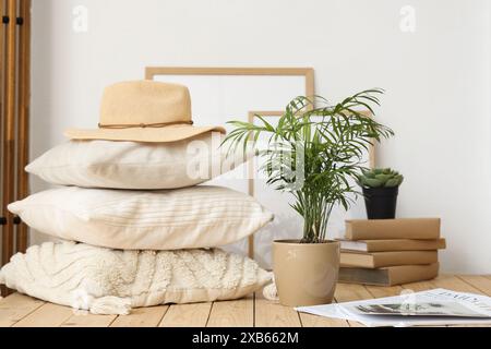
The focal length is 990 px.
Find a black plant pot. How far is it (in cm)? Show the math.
Location: (381, 202)
Edges: (364, 203), (396, 202)
Size in the image = sqrt((396 - 364)^2 + (203 - 202)^2) = 32 px
Real size ≈ 6.6 cm
Distance = focal length * real size / size in the image = 990 * 6.6 / 32 = 204.2 cm
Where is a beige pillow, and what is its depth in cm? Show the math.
Location: (144, 216)
Edges: (9, 207), (271, 218)
Size in the image = sqrt((271 - 9)^2 + (218 - 207)^2) = 262 px
Real size ≈ 46.0 cm
Distance = focal length * real size / size in the image = 990 * 46.0 / 262 = 173.8 cm
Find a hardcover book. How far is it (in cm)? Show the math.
Location: (393, 244)
Edges: (340, 244), (445, 244)
Size in the image = 445 - 340 = 105 px
Real size ≈ 21.1 cm
Distance = focal length * real size / size in the image = 990 * 21.1 / 105 = 198.9 cm
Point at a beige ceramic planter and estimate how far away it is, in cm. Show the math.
Location: (306, 272)
Edges: (275, 272), (338, 272)
Size in the image = 338 - 275 = 63 px
Real size ≈ 10.8 cm
Distance = focal length * real size / size in the image = 990 * 10.8 / 63 = 169.7 cm
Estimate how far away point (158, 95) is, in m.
1.836
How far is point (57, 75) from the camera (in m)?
2.249
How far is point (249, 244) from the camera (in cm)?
221.3
